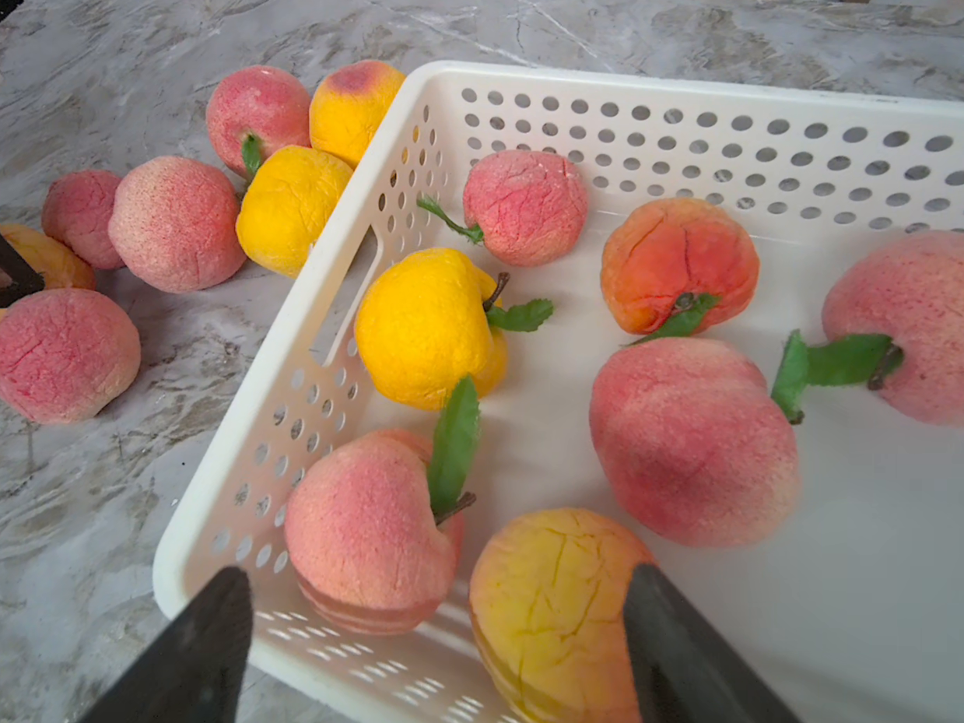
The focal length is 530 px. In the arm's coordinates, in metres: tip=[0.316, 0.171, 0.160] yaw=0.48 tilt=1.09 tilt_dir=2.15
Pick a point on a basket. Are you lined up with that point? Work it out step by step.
Basket: pixel (959, 611)
Where the gripper would land, going straight down: (490, 637)
Offset right in the image ~ 0.168 m
Offset up in the image ~ 0.011 m
Image right, in the arm's axes = (cos(yaw), sin(yaw)) = (cos(0.48), sin(0.48)) = (0.887, 0.462)
Image up, in the arm's axes = (-sin(yaw), cos(yaw)) = (-0.462, 0.887)
Move = offset right * image right + offset up * image up = 0.168 * (0.887, 0.462) + 0.011 * (-0.462, 0.887) = (0.144, 0.087) m
Target = tip + move = (0.316, 0.171) + (0.144, 0.087) = (0.460, 0.258) m
Distance to move = sqrt(0.144**2 + 0.087**2) = 0.168 m
Lined up (within 0.02 m)? 0.168 >= 0.02, so no
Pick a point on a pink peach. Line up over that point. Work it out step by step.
Pink peach: pixel (695, 439)
Where the gripper would land, going straight down: (490, 637)
Offset right in the image ~ 0.072 m
Offset up in the image ~ 0.052 m
Image right, in the arm's axes = (cos(yaw), sin(yaw)) = (cos(0.48), sin(0.48)) = (0.887, 0.462)
Image up, in the arm's axes = (-sin(yaw), cos(yaw)) = (-0.462, 0.887)
Move = offset right * image right + offset up * image up = 0.072 * (0.887, 0.462) + 0.052 * (-0.462, 0.887) = (0.040, 0.079) m
Target = tip + move = (0.316, 0.171) + (0.040, 0.079) = (0.356, 0.250) m
Distance to move = sqrt(0.040**2 + 0.079**2) = 0.089 m
Lined up before moving (within 0.02 m)? 0.089 >= 0.02, so no
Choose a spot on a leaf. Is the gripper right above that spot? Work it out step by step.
Leaf: pixel (457, 432)
Where the gripper would land, going straight down: (490, 637)
Offset right in the image ~ -0.010 m
Offset up in the image ~ 0.064 m
Image right, in the arm's axes = (cos(yaw), sin(yaw)) = (cos(0.48), sin(0.48)) = (0.887, 0.462)
Image up, in the arm's axes = (-sin(yaw), cos(yaw)) = (-0.462, 0.887)
Move = offset right * image right + offset up * image up = -0.010 * (0.887, 0.462) + 0.064 * (-0.462, 0.887) = (-0.038, 0.052) m
Target = tip + move = (0.316, 0.171) + (-0.038, 0.052) = (0.278, 0.223) m
Distance to move = sqrt((-0.038)**2 + 0.052**2) = 0.064 m
Lined up (within 0.02 m)? 0.064 >= 0.02, so no
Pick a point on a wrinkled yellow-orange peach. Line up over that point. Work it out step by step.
Wrinkled yellow-orange peach: pixel (550, 581)
Where the gripper would land, going straight down: (490, 637)
Offset right in the image ~ 0.021 m
Offset up in the image ~ 0.014 m
Image right, in the arm's axes = (cos(yaw), sin(yaw)) = (cos(0.48), sin(0.48)) = (0.887, 0.462)
Image up, in the arm's axes = (-sin(yaw), cos(yaw)) = (-0.462, 0.887)
Move = offset right * image right + offset up * image up = 0.021 * (0.887, 0.462) + 0.014 * (-0.462, 0.887) = (0.012, 0.022) m
Target = tip + move = (0.316, 0.171) + (0.012, 0.022) = (0.328, 0.193) m
Distance to move = sqrt(0.012**2 + 0.022**2) = 0.025 m
Lined up before moving (within 0.02 m)? 0.025 >= 0.02, so no
